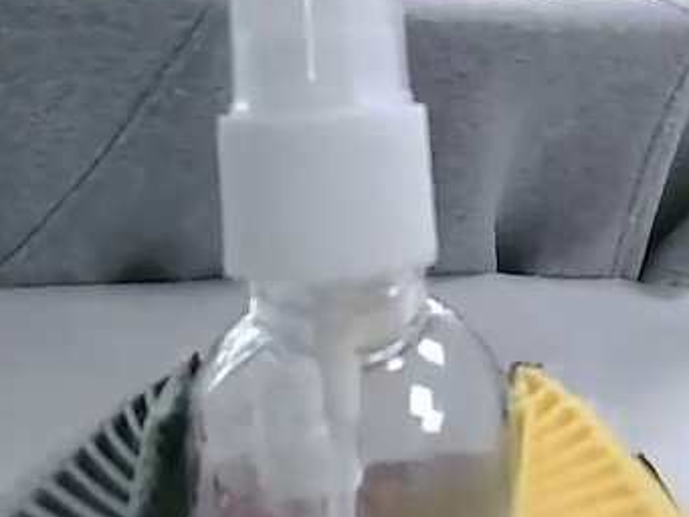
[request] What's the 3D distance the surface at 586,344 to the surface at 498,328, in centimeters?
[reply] 4.8
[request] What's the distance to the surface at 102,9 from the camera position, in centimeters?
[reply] 44.4
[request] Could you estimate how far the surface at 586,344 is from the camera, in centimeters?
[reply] 50.6
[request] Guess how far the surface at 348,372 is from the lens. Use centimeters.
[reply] 10.5
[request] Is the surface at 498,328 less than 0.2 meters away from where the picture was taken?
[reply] No
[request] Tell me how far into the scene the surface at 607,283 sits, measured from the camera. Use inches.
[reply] 22.2
